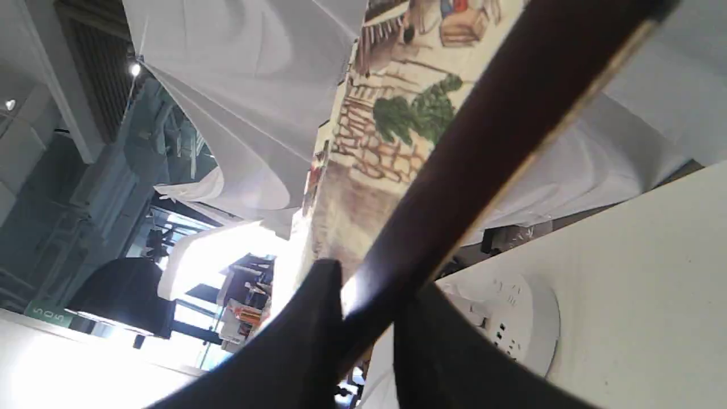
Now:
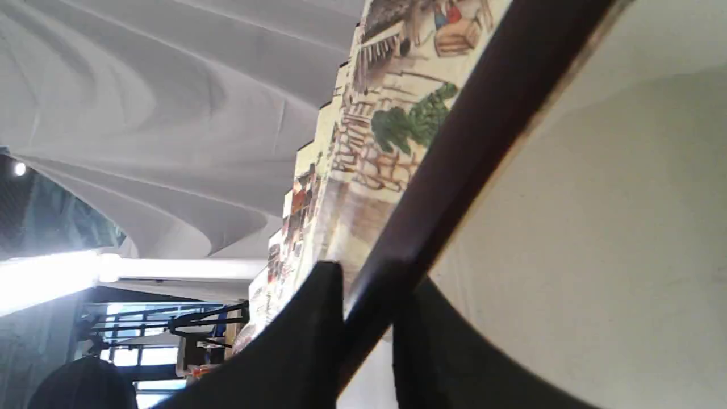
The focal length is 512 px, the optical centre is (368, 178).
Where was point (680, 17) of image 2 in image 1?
out of view
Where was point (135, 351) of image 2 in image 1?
hidden
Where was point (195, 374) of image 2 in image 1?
[234, 312]
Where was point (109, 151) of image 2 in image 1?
[230, 85]
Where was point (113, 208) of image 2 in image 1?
[214, 137]
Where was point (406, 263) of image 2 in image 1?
on the gripper
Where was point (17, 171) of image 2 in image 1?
[133, 71]
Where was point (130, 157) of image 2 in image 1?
[247, 97]
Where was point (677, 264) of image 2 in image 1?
out of view
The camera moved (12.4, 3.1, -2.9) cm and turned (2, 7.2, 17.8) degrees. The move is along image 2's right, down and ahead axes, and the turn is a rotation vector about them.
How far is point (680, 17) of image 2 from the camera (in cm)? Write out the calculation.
Match in image 1: out of view, so can't triangulate
Depth ≈ 24.0 cm
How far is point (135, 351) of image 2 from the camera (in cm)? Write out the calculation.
Match in image 1: hidden, so can't triangulate
Depth ≈ 492.4 cm
